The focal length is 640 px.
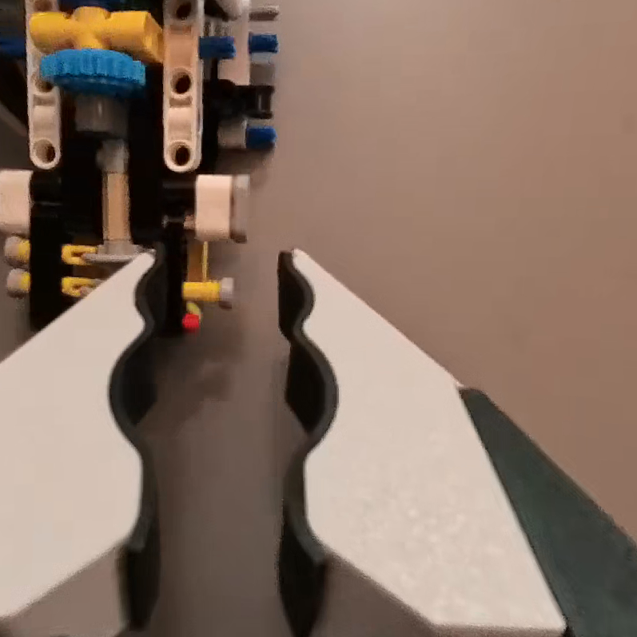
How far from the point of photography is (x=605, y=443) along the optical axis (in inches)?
7.05

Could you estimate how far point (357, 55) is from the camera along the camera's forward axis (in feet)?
0.612

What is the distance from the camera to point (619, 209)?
184 mm

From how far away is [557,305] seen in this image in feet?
0.597

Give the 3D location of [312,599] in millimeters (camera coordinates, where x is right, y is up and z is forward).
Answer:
(-1, -33, 76)

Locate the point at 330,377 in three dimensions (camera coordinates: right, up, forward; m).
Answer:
(0.001, -0.009, 0.097)

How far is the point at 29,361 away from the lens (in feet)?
0.302

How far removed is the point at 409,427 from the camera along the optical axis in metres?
0.089

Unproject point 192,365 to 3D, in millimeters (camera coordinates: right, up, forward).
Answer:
(-36, -13, 177)

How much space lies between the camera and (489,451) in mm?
87

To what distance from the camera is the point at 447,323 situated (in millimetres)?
181

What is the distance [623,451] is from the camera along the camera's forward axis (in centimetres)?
17.9
